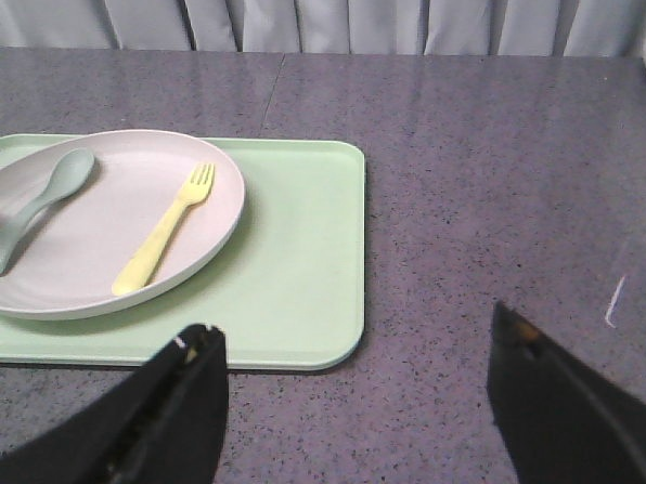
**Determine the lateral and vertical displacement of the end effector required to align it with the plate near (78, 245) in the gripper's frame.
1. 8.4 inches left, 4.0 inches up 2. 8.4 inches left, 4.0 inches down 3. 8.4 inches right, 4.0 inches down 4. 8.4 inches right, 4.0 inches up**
2

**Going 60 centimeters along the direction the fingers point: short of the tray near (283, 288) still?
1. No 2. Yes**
1

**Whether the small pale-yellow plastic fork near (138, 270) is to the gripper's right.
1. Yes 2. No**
2

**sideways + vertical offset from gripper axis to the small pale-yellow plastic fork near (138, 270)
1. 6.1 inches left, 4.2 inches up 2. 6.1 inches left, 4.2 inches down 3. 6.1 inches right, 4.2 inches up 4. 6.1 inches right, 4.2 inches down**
2

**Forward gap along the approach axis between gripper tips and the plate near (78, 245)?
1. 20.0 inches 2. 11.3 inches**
2

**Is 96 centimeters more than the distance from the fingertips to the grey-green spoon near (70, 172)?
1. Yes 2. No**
1

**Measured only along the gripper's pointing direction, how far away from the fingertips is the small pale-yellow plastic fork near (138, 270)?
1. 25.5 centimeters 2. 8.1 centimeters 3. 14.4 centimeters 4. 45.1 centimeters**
1

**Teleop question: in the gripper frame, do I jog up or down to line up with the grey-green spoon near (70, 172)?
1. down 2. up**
1

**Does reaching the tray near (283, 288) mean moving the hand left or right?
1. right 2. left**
2

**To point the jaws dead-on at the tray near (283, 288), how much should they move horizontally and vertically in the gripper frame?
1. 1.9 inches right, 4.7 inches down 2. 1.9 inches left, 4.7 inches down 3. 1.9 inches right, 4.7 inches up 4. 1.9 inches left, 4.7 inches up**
2

